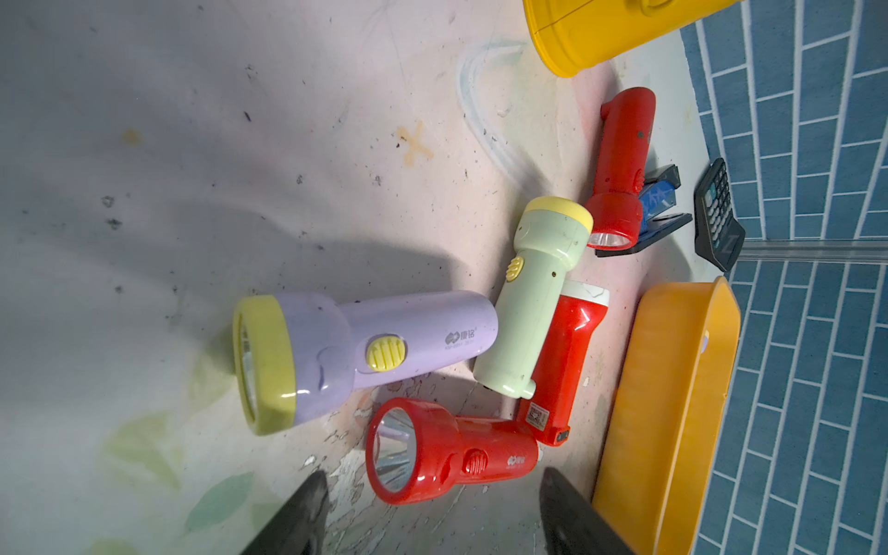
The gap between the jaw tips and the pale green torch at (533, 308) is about 125 mm.
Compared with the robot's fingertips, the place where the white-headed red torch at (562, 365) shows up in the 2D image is higher.
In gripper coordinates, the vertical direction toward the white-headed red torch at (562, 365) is down.
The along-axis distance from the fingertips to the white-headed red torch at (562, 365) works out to 121 mm.
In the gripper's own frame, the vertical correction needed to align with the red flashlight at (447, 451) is 40 mm down.
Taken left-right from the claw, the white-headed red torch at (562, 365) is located 95 mm right.
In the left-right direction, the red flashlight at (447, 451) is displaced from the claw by 6 mm right.
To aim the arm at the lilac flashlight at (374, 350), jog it 23 mm left and 17 mm up.
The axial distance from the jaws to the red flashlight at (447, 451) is 38 mm.
